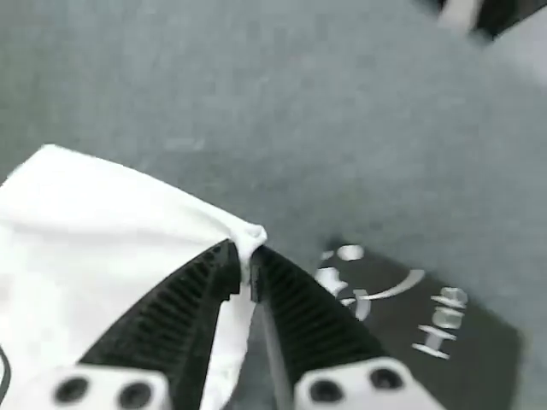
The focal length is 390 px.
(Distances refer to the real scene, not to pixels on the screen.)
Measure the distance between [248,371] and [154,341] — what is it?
18.5 centimetres

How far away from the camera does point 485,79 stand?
30.9 centimetres

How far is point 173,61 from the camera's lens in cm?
26.4

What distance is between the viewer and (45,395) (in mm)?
69

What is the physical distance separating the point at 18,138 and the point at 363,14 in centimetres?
25.4

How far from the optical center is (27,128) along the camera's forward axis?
0.242 metres

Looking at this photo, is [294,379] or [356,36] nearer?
[294,379]

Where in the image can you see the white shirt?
(103, 222)

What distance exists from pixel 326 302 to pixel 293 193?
0.569 ft

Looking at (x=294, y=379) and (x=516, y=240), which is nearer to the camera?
(x=294, y=379)

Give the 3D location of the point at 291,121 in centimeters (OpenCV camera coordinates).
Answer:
(1.6, -5.6, 27.6)

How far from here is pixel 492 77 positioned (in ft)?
1.020

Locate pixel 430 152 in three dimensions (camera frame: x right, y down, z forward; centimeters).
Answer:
(12.3, -3.6, 29.6)

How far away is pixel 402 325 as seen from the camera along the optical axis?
0.259 m

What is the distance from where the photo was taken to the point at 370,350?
85 millimetres

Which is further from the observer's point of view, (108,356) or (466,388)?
(466,388)

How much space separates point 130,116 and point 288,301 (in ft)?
0.647

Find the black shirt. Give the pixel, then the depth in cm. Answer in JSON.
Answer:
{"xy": [410, 325], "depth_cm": 26.0}

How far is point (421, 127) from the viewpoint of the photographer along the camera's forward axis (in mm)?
296
